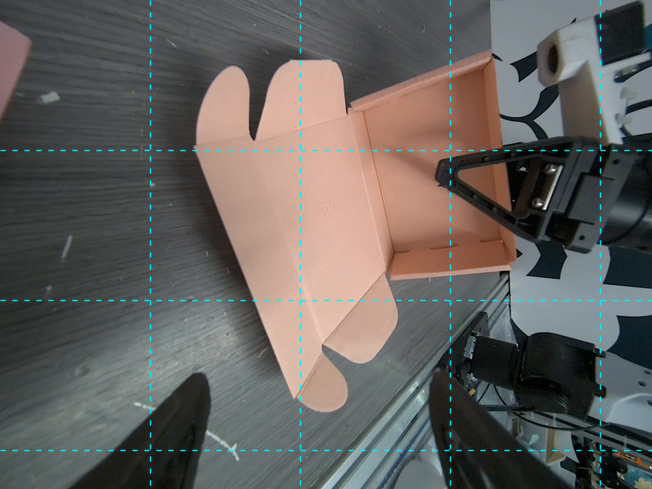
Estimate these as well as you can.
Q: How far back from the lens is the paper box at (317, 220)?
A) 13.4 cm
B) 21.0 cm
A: B
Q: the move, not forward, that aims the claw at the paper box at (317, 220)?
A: 0.3 cm to the right, 0.2 cm up.
